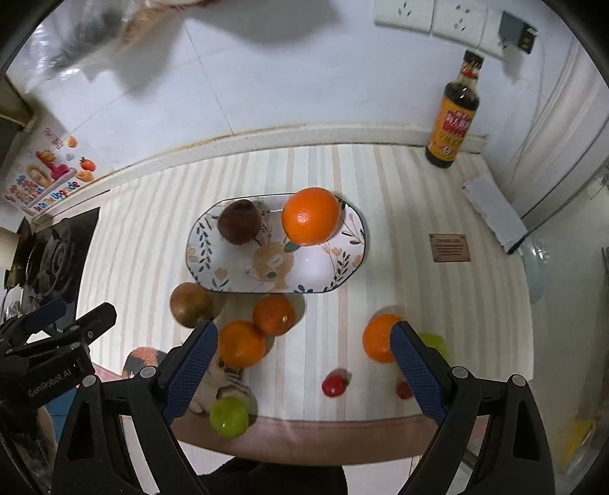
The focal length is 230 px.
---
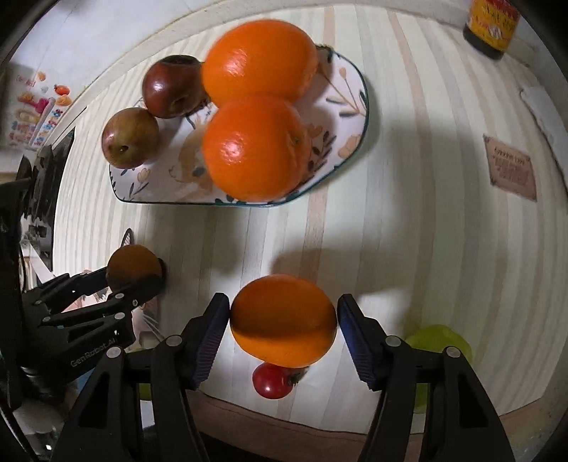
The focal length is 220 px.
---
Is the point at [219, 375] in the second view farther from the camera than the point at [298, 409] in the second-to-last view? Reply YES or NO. NO
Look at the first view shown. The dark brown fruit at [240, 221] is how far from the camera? 31.5 cm
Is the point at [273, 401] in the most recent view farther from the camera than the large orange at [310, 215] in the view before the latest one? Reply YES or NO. NO
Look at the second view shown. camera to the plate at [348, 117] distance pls 12.9 cm
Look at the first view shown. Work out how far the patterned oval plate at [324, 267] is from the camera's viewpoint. 33.6 cm
